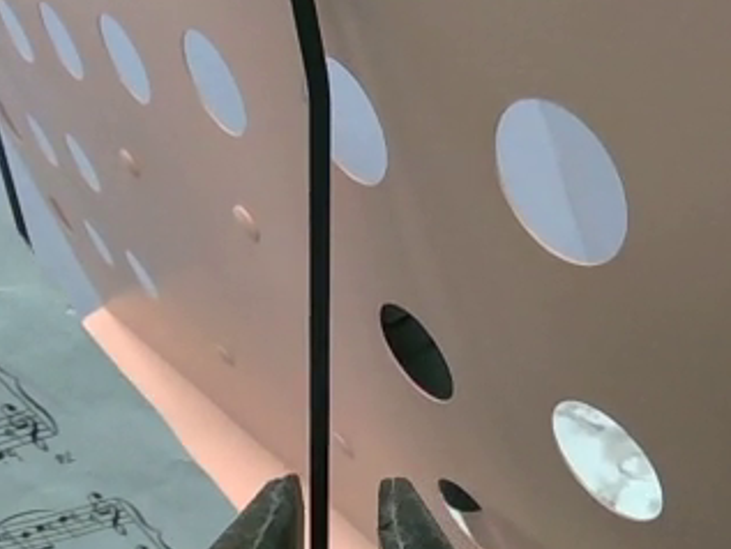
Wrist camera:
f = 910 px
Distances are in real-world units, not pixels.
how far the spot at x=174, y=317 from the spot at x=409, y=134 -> Estimated: 20.3 cm.
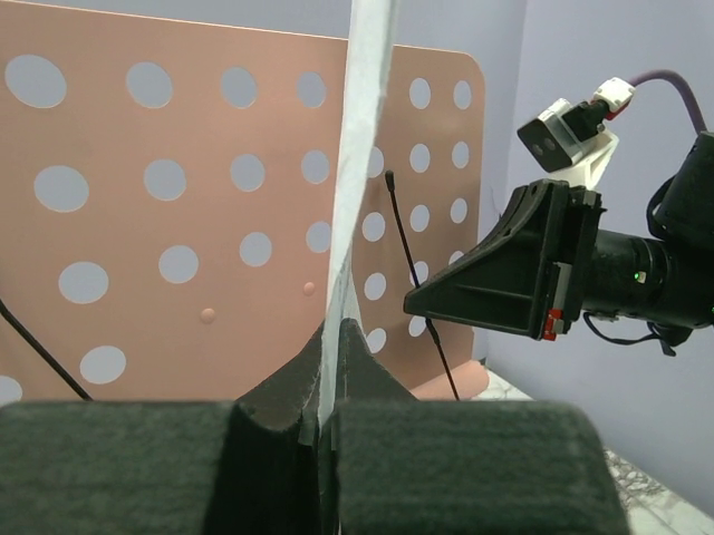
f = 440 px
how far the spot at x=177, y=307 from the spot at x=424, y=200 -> Estimated: 18.7 cm.
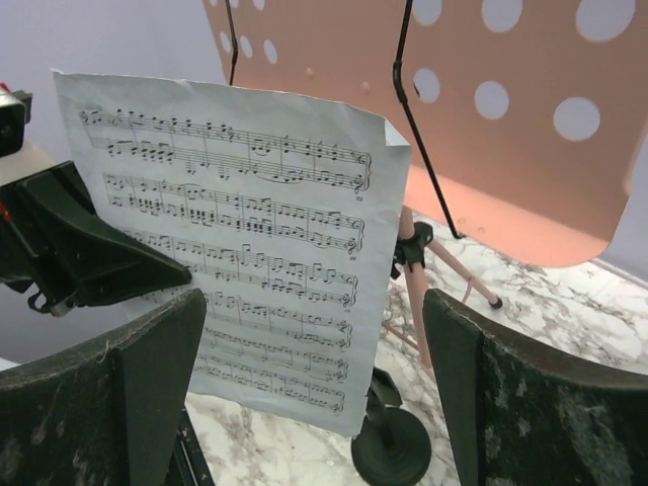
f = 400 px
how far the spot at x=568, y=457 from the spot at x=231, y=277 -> Estimated: 23.2 cm.
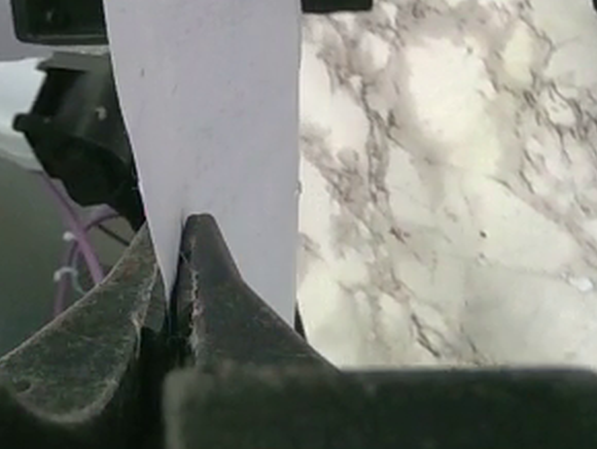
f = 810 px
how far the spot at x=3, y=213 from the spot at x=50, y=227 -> Estimated: 8.4 cm.
